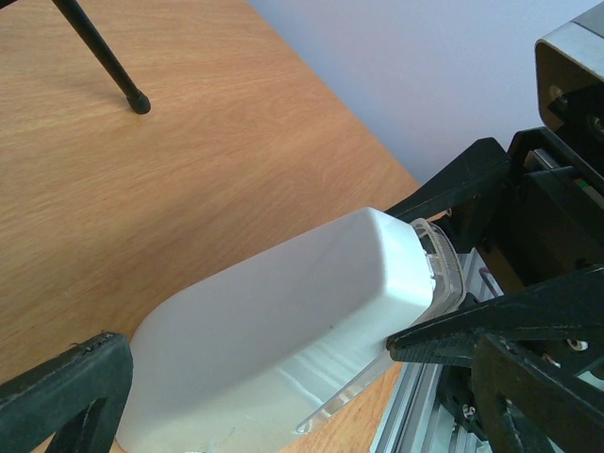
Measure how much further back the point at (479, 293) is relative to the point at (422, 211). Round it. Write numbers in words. Thirty-seven centimetres.
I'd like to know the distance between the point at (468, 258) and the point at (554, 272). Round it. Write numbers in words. Forty-seven centimetres.
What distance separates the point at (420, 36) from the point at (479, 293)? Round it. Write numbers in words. Forty-two centimetres.
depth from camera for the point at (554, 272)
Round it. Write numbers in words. Sixteen centimetres.
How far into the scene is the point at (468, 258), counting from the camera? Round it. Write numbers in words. Sixty centimetres.
